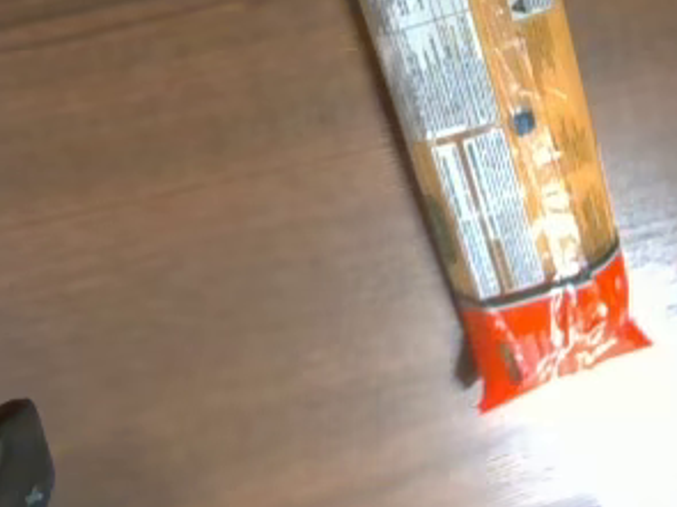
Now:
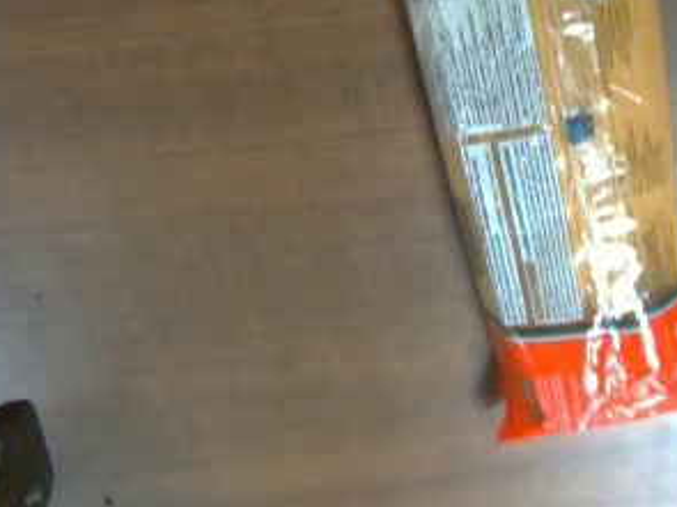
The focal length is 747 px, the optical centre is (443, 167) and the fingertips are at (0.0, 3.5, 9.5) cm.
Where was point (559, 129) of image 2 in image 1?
[509, 124]
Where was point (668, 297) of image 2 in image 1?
[606, 255]
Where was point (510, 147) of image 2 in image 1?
[473, 144]
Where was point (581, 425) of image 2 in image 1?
[553, 375]
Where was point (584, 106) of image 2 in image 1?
[525, 104]
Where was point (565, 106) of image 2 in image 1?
[512, 105]
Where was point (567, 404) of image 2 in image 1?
[541, 358]
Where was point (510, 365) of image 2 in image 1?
[486, 337]
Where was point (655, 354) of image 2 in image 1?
[603, 305]
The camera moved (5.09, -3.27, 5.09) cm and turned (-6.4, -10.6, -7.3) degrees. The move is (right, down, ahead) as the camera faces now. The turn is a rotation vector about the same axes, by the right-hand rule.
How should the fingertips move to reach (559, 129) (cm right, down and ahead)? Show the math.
In image 1: (509, 124)
Lens distortion: small
Corrected for the turn = (509, 124) rotated by (6.4, 10.6, 7.3) degrees = (665, 55)
Shift in x = 665 - 559 = 106 px
Pixels from centre = 665 - 443 = 222 px
Depth = (focal length * move right - pixels from centre * move ahead) / shift = (747 * 5.09 - 222 * 5.09) / 106 = (3802.23 - 1129.98) / 106 = 2672.25 / 106 = 25.2 cm
Right of the camera = (x - centre x) * depth / focal length = (559 - 443) * 25.2 / 747 = 3.9 cm
Down from the camera = (y - centre y) * depth / focal length = (129 - 167) * 25.2 / 747 = -1.3 cm
Offset = (right, down, depth) - fingertips = (3.9, -1.3, 25.2) - (0.0, 3.5, 9.5) = (3.9, -4.8, 15.7) cm
Between the fingers? no
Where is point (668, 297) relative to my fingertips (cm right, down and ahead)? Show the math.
In image 1: (606, 255)
Lens distortion: small
Corrected for the turn = (606, 255) rotated by (6.4, 10.6, 7.3) degrees = (748, 204)
Shift in y = 204 - 297 = -93 px
Pixels from centre = 204 - 167 = 37 px
Depth = (focal length * move down - pixels from centre * move ahead) / shift = (747 * (-3.27) - 37 * 5.09) / (-93) = (-2442.69 - 188.33) / (-93) = -2631.02 / (-93) = 28.3 cm
Right of the camera = (x - centre x) * depth / focal length = (668 - 443) * 28.3 / 747 = 8.5 cm
Down from the camera = (y - centre y) * depth / focal length = (297 - 167) * 28.3 / 747 = 4.9 cm
Offset = (right, down, depth) - fingertips = (8.5, 4.9, 28.3) - (0.0, 3.5, 9.5) = (8.5, 1.4, 18.8) cm
Between the fingers? no
